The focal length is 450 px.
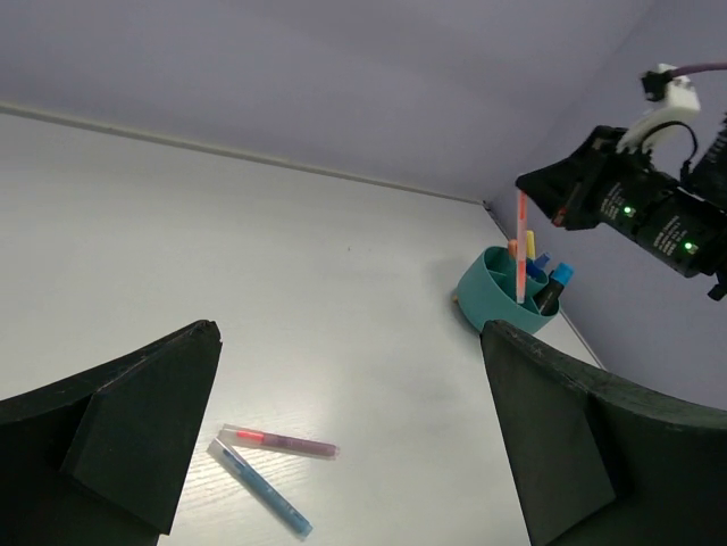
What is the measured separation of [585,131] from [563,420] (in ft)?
3.284

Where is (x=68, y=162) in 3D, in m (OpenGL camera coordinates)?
(-0.375, 0.147, -0.553)

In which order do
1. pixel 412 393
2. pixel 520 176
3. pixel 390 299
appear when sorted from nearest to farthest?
pixel 520 176, pixel 412 393, pixel 390 299

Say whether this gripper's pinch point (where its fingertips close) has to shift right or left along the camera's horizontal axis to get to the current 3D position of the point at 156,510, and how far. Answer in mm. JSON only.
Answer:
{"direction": "left", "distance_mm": 45}

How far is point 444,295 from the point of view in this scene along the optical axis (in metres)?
0.738

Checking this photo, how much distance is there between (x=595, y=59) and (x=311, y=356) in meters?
0.837

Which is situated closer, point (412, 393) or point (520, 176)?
point (520, 176)

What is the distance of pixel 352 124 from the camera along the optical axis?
31.92 inches

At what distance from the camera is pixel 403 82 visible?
2.565 feet

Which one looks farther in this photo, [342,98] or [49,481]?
[342,98]

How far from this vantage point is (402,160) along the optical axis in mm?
921

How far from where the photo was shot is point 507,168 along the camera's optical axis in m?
1.054

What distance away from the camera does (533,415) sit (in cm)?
10.7

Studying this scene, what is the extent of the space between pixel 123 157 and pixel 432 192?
2.051 feet

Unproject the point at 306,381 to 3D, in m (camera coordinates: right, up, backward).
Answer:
(-0.068, -0.114, -0.497)

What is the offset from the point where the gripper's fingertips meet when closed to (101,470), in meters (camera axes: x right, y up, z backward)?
(-0.046, -0.021, 0.064)

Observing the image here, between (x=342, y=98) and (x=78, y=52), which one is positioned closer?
(x=78, y=52)

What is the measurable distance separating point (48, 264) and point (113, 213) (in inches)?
4.22

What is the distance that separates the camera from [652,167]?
39.9 centimetres

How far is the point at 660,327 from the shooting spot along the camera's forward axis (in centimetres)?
79.6

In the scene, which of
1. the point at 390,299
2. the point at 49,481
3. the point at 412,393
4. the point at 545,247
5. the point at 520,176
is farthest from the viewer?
the point at 545,247

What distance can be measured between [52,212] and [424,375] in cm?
48.3

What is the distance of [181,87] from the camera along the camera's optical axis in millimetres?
657

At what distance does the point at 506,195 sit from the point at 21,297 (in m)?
0.986

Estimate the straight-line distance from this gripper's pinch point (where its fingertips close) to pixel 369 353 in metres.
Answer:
0.430

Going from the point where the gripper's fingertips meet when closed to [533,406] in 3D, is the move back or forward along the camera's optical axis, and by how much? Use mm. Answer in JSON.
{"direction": "back", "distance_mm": 42}

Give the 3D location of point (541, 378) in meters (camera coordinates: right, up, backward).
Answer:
(0.040, -0.023, -0.102)
